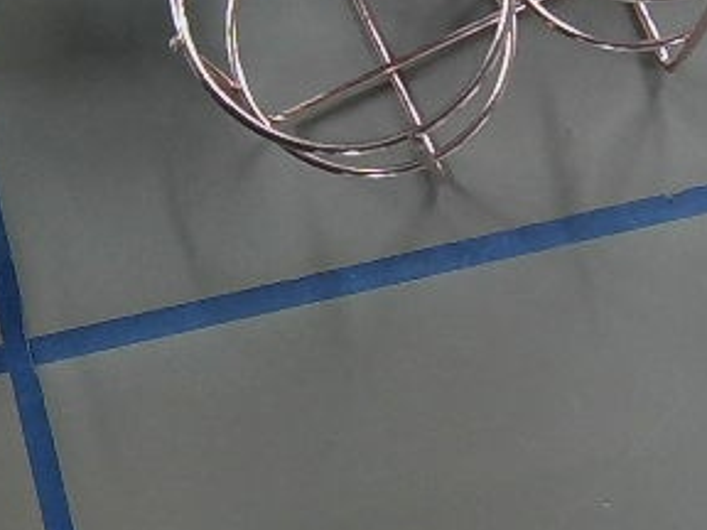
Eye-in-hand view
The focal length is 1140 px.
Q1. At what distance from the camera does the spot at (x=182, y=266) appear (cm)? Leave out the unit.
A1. 41.2

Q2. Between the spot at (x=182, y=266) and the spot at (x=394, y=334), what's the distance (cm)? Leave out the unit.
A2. 7.8

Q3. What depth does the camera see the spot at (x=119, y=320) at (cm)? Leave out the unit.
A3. 41.5

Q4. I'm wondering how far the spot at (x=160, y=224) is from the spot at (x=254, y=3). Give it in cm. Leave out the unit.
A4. 8.4

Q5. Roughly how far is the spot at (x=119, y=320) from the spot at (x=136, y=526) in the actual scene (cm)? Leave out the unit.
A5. 7.2

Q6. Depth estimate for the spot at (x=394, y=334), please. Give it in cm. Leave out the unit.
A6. 40.1

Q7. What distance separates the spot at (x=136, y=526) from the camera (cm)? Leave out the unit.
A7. 41.2

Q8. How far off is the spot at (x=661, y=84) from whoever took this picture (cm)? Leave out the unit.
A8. 39.0

